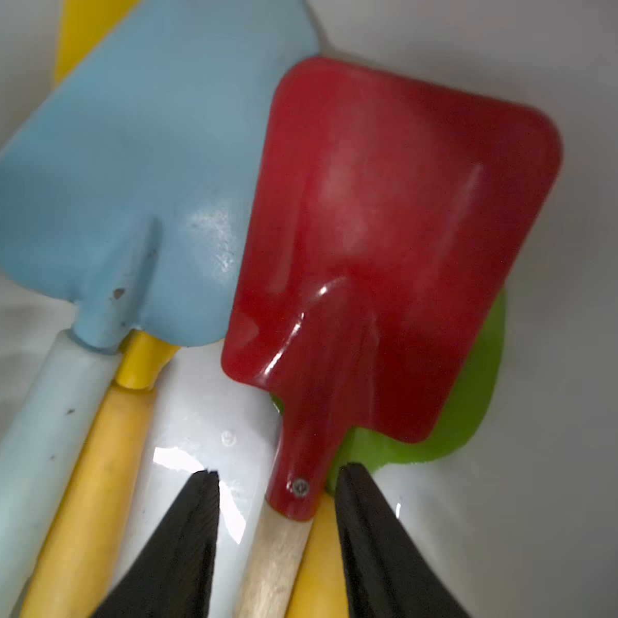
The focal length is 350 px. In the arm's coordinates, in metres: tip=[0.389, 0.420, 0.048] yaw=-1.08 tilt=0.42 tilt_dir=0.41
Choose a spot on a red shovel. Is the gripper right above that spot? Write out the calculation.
Red shovel: pixel (379, 240)
Where the gripper would land: (279, 469)
Error right in the picture ≈ 0.027 m
Error up in the picture ≈ 0.066 m
Picture right, in the arm's axes = (cos(yaw), sin(yaw)) = (cos(-1.08), sin(-1.08)) = (0.471, -0.882)
Picture up, in the arm's axes = (-sin(yaw), cos(yaw)) = (0.882, 0.471)
Move = error right * picture right + error up * picture up = 0.027 * (0.471, -0.882) + 0.066 * (0.882, 0.471) = (0.071, 0.007) m
Target = tip + move = (0.389, 0.420) + (0.071, 0.007) = (0.460, 0.427) m
Distance to move = sqrt(0.071^2 + 0.007^2) = 0.071 m
Lined up (within 0.02 m)? 0.071 >= 0.02, so no
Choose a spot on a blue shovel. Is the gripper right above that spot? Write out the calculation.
Blue shovel: pixel (133, 160)
Where the gripper would land: (279, 469)
Error right in the picture ≈ -0.040 m
Error up in the picture ≈ 0.086 m
Picture right, in the arm's axes = (cos(yaw), sin(yaw)) = (cos(-1.08), sin(-1.08)) = (0.471, -0.882)
Picture up, in the arm's axes = (-sin(yaw), cos(yaw)) = (0.882, 0.471)
Move = error right * picture right + error up * picture up = -0.040 * (0.471, -0.882) + 0.086 * (0.882, 0.471) = (0.057, 0.076) m
Target = tip + move = (0.389, 0.420) + (0.057, 0.076) = (0.446, 0.496) m
Distance to move = sqrt(0.057^2 + 0.076^2) = 0.095 m
Lined up (within 0.02 m)? 0.095 >= 0.02, so no
